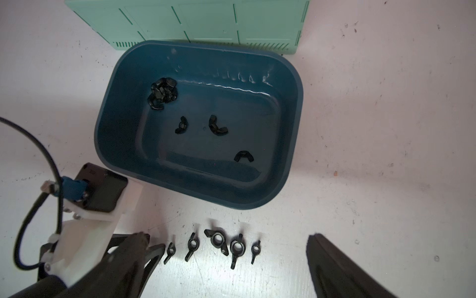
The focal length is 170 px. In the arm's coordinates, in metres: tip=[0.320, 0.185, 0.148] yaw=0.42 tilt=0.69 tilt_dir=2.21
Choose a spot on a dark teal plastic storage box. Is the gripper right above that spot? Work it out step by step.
Dark teal plastic storage box: at (294, 85)
Spot straight below the gripper: (248, 210)
Offset right in the image ≈ 0.057 m
Offset up in the image ≈ 0.132 m
Image right, in the arm's axes = (cos(yaw), sin(yaw)) = (cos(0.42), sin(0.42)) = (0.913, 0.408)
Image up, in the arm's axes = (-sin(yaw), cos(yaw)) = (-0.408, 0.913)
Move = offset right · image right + offset up · image up = 0.057 · (0.913, 0.408) + 0.132 · (-0.408, 0.913) = (-0.002, 0.144) m
Goal = tip + move = (0.320, 0.185) + (-0.002, 0.144) = (0.318, 0.329) m
Distance to move = √((-0.002)² + 0.144²) = 0.144 m
Lined up (within 0.02 m)? 0.144 ≥ 0.02, so no
